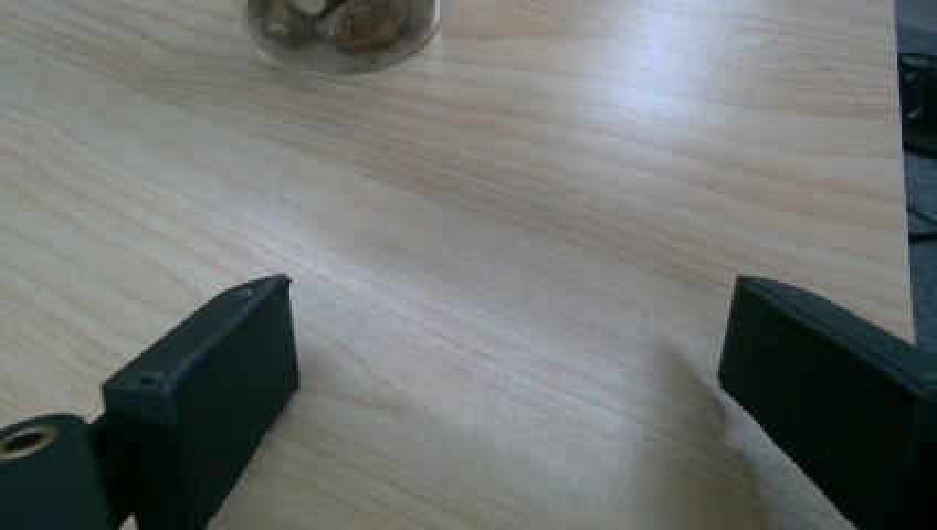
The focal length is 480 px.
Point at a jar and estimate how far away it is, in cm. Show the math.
Location: (323, 38)
Opposite edges: (250, 37), (429, 37)
Size in pixels = 429 − 250 = 179 px
True size ≈ 5.3 cm
Distance from the camera = focal length × true size ÷ size in pixels = 480 × 5.3 ÷ 179 = 14.2 cm
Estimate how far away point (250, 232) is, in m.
0.11
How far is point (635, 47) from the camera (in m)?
0.15
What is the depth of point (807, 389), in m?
0.07
